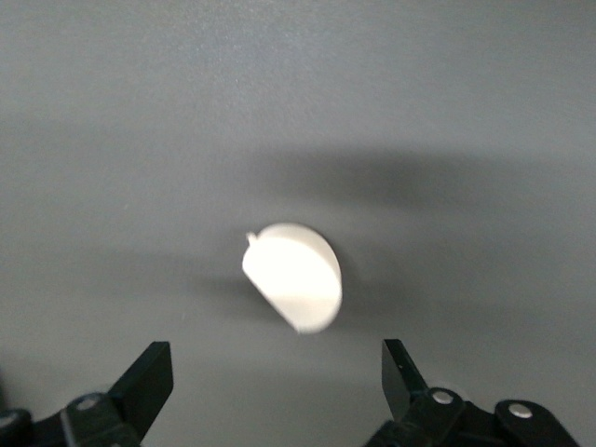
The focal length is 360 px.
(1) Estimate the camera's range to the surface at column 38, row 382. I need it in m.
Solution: Its depth is about 0.285 m.
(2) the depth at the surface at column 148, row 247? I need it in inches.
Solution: That's 9.4 in.
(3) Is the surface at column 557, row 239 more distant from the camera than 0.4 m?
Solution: no
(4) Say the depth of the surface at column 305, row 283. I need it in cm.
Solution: Close to 20.9 cm.
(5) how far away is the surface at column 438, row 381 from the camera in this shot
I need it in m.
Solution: 0.252 m or so.
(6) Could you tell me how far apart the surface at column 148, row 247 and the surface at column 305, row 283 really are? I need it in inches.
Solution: It's about 4.3 in.
